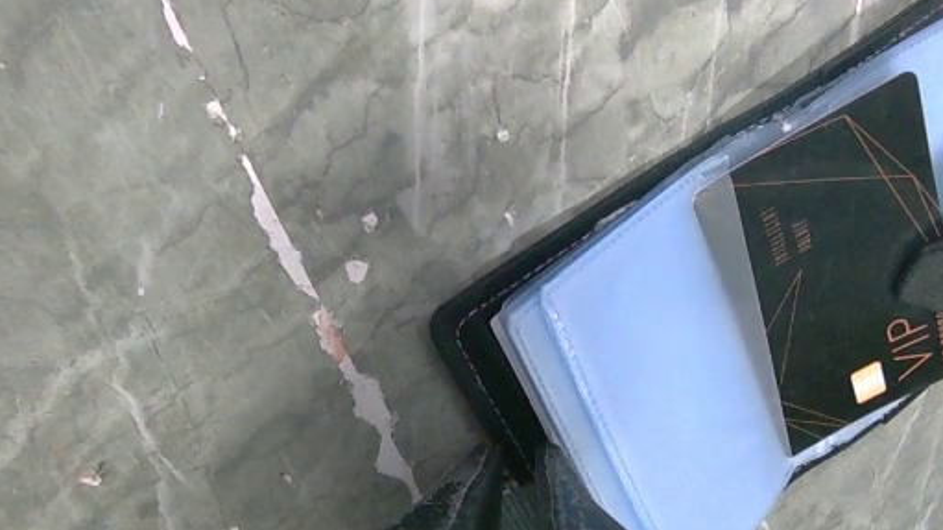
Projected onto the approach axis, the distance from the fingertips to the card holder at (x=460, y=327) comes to 1.2 cm.
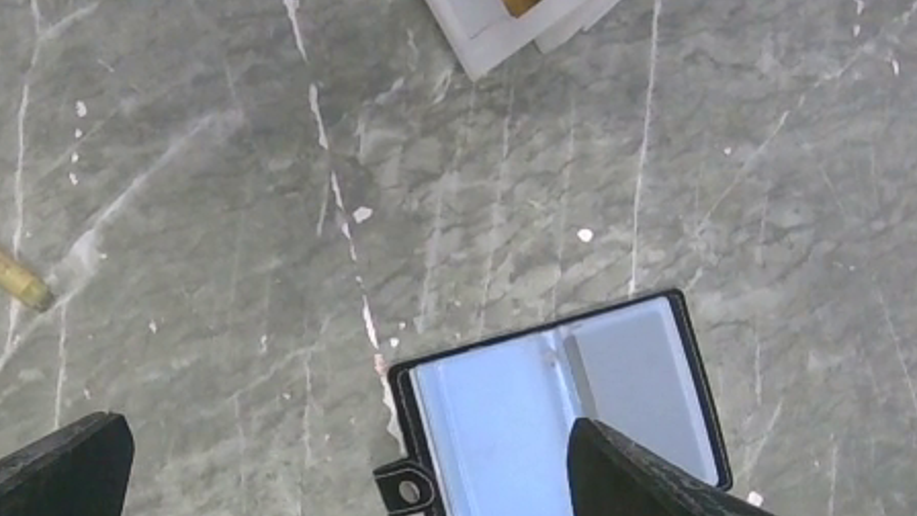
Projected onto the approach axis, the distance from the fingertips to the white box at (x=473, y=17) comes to 25.6 cm.
